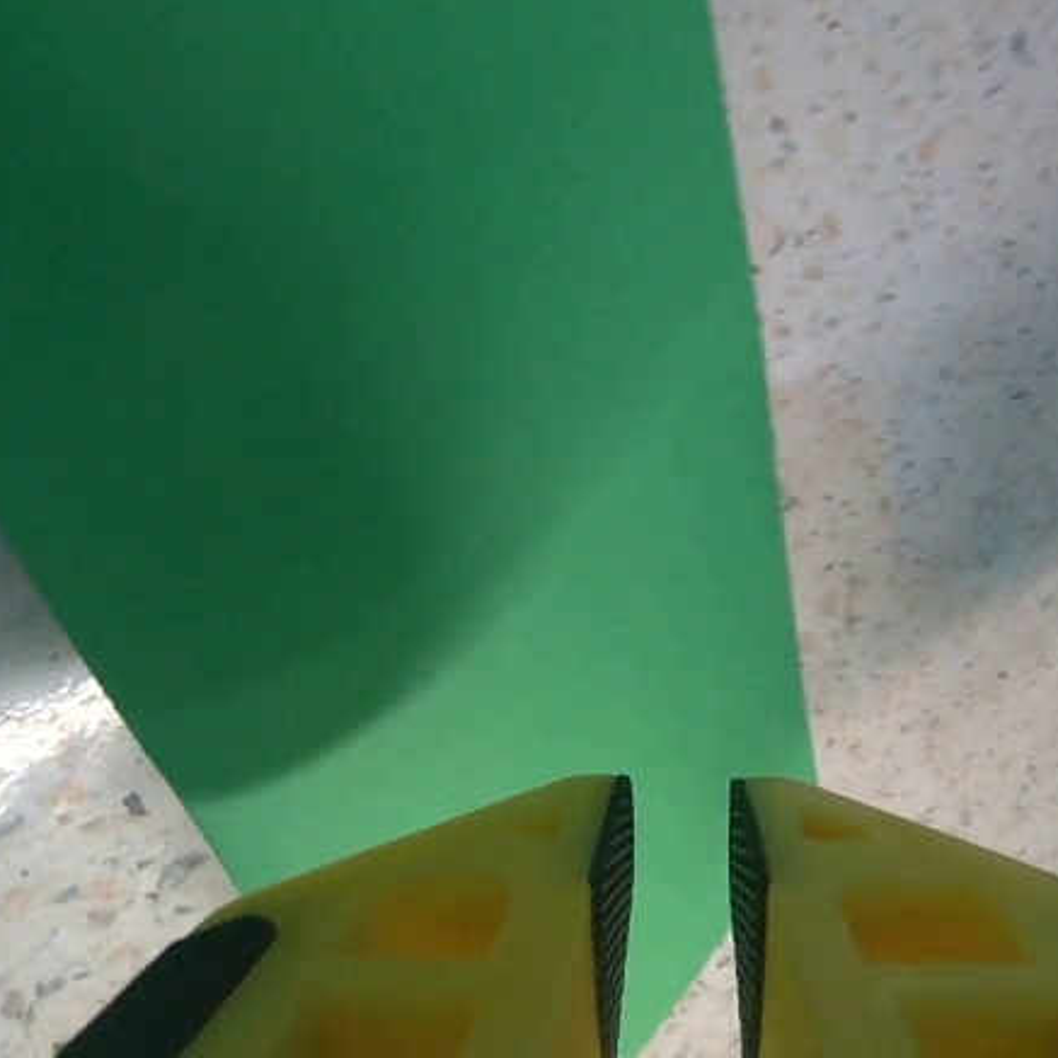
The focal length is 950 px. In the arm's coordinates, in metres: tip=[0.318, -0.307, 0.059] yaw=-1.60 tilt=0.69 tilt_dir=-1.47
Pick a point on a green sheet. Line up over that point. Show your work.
Green sheet: at (325, 332)
Spot straight below the gripper: (463, 629)
Error right in the image ≈ -0.013 m
Error up in the image ≈ 0.043 m
Image right, in the arm's axes = (cos(yaw), sin(yaw)) = (cos(-1.60), sin(-1.60)) = (-0.029, -1.000)
Image up, in the arm's axes = (-sin(yaw), cos(yaw)) = (1.000, -0.029)
Move = error right × image right + error up × image up = -0.013 × (-0.029, -1.000) + 0.043 × (1.000, -0.029) = (0.043, 0.012) m
Goal = tip + move = (0.318, -0.307) + (0.043, 0.012) = (0.361, -0.295) m
Length of the move = √(0.043² + 0.012²) = 0.045 m
Lined up already (within 0.02 m)? 0.045 ≥ 0.02, so no
